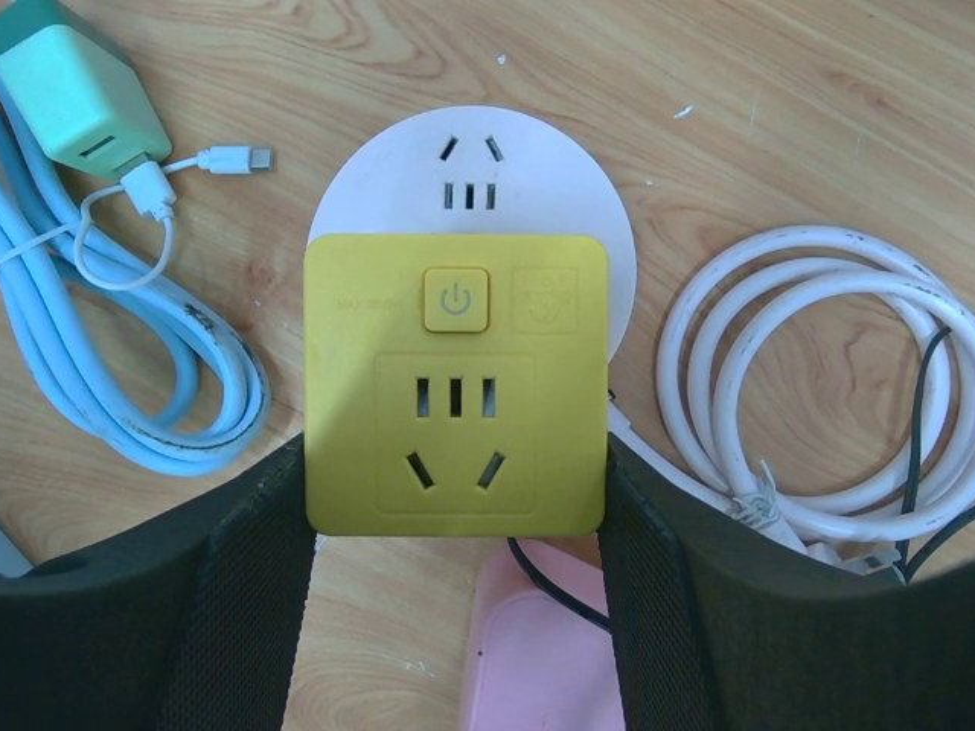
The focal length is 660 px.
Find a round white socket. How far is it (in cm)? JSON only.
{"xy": [471, 168], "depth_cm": 19.6}
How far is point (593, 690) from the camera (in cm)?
17.8
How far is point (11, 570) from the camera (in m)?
0.225
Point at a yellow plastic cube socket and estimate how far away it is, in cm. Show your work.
Pixel: (453, 320)
Edge pixels: (456, 235), (456, 535)
Apparent size = 535 − 235 = 300 px
True size ≈ 5.7 cm
Distance from the camera = focal length × true size / apparent size = 660 × 5.7 / 300 = 12.5 cm
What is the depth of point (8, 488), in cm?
23.8
